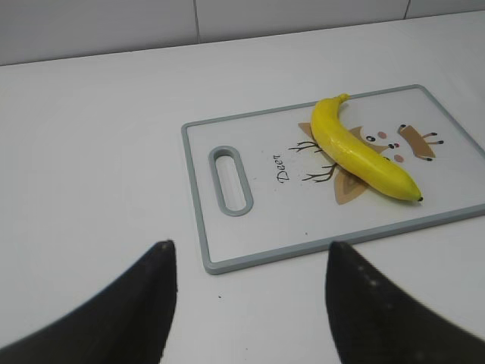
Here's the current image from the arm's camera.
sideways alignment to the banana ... 4.4 in to the right
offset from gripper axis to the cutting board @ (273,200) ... 1.2 in to the right; 4.4 in down
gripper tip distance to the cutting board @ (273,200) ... 12.3 in
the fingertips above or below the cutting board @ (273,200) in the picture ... below
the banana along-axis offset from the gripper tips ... 12.6 in
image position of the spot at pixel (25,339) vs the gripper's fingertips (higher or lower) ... lower
